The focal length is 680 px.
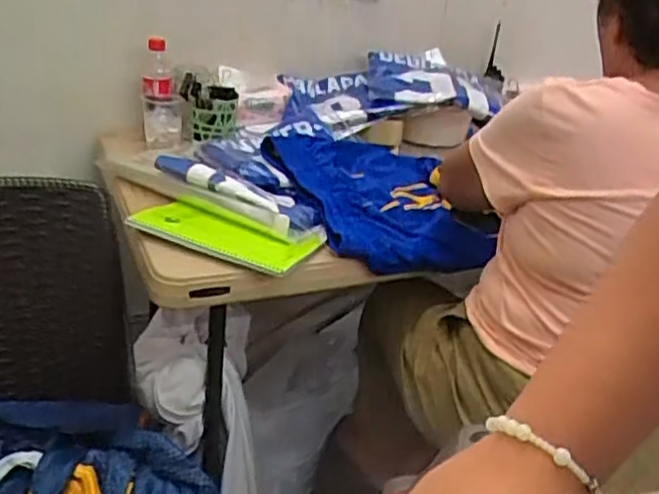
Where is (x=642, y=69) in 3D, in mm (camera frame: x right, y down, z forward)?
(371, -210, 811)

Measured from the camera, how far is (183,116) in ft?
4.022

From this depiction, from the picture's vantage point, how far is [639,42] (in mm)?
812

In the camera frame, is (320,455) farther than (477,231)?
Yes

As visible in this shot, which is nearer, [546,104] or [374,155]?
[546,104]

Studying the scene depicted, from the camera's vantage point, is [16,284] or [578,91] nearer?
[578,91]

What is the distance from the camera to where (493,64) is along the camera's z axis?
61.72 inches

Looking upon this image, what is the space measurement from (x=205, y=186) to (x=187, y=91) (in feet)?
1.031

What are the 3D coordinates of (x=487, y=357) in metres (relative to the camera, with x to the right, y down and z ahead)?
(0.209, 0.145, 0.902)

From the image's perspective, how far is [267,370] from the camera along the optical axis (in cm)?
153.5

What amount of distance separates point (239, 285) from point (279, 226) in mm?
113

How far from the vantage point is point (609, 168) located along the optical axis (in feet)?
2.475

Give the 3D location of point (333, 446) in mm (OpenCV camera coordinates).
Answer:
(9, 435, 1491)

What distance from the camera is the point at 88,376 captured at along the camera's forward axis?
98.9cm

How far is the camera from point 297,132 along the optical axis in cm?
122.2

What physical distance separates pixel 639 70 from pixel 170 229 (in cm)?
63.6

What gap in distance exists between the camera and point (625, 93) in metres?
0.756

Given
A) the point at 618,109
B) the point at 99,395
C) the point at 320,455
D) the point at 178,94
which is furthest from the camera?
the point at 320,455

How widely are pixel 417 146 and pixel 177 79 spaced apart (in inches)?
19.80

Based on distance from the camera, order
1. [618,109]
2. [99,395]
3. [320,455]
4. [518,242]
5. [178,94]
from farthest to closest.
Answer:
[320,455], [178,94], [99,395], [518,242], [618,109]

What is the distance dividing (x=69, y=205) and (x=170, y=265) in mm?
160

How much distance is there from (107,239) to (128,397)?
0.816 feet

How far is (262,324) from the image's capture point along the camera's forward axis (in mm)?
1604
